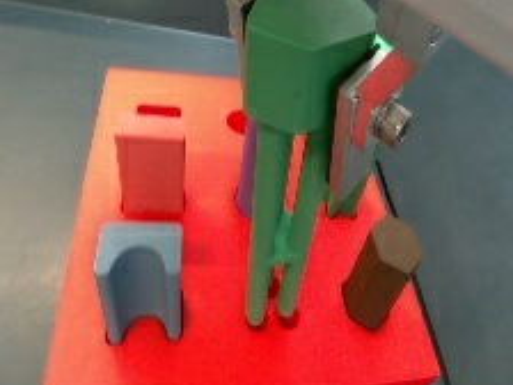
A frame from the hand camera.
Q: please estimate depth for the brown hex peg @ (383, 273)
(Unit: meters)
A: 0.206 meters.
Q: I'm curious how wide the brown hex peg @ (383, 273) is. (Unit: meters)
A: 0.030 meters.
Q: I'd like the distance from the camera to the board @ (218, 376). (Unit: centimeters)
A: 19.8 centimeters.
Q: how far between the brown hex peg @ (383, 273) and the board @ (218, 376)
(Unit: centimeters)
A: 10.3 centimeters.
